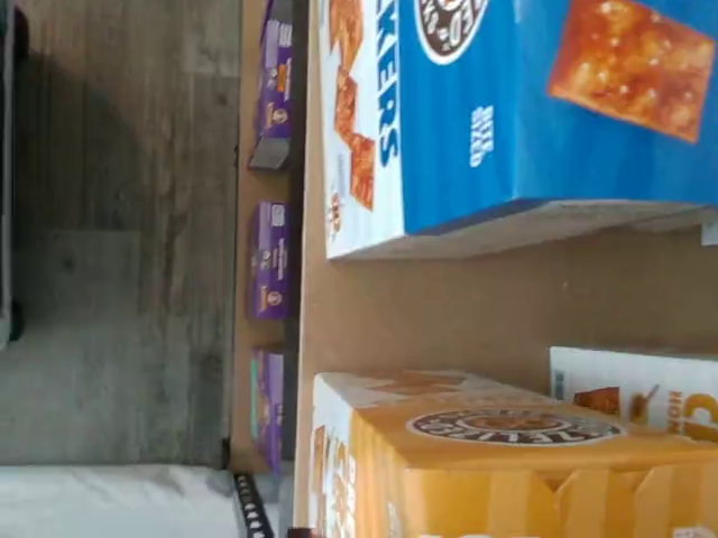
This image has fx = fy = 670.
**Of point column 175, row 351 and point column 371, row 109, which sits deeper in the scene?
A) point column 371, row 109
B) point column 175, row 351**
B

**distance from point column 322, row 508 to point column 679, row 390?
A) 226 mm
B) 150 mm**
B

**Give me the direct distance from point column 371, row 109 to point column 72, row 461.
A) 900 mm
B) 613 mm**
A

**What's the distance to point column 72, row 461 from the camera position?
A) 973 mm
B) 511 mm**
A

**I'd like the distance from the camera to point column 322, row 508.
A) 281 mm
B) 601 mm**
A

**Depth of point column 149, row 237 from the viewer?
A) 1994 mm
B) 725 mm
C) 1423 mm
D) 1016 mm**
D

